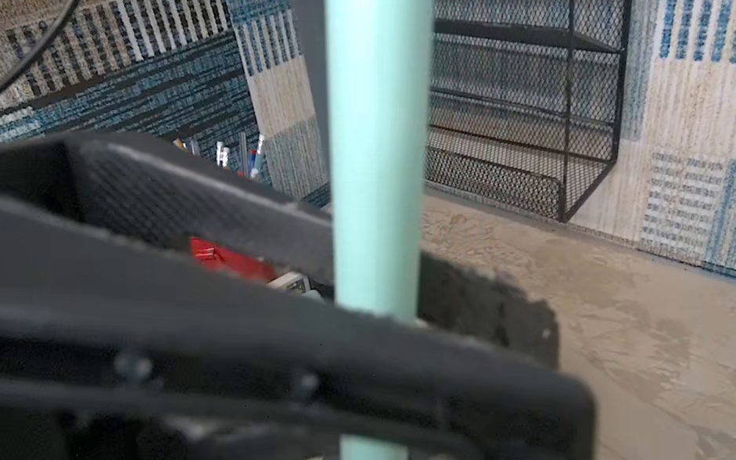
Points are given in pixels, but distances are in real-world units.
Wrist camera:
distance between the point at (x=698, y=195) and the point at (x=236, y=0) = 57 cm
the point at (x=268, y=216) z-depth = 9 cm
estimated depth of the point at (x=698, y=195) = 55 cm
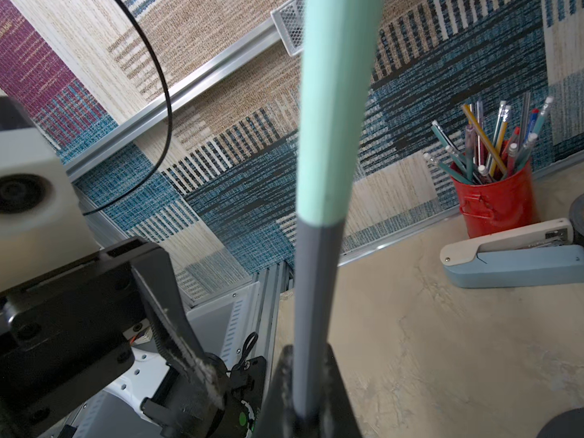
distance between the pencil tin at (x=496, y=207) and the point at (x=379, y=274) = 20 cm
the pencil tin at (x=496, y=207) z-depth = 34 cm
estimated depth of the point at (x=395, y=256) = 49 cm
